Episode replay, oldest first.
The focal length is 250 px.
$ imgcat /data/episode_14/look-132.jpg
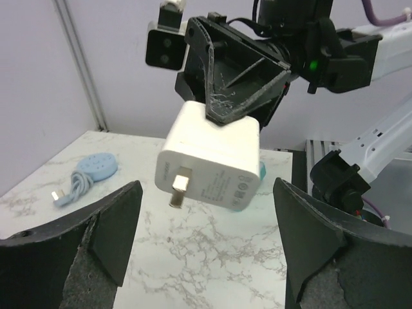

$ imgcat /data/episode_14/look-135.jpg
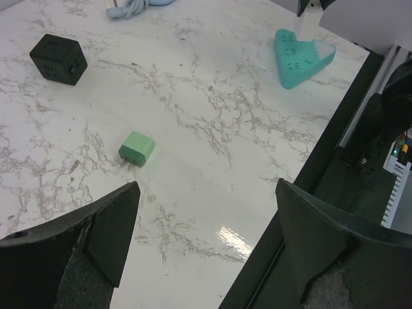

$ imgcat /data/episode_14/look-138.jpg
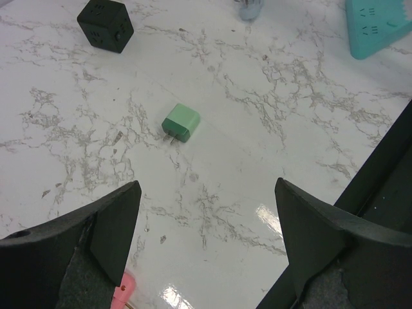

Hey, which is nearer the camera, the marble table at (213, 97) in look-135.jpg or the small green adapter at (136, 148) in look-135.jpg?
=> The small green adapter
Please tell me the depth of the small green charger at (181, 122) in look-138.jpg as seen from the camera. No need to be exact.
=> 363 mm
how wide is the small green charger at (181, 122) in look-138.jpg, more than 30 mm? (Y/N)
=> Y
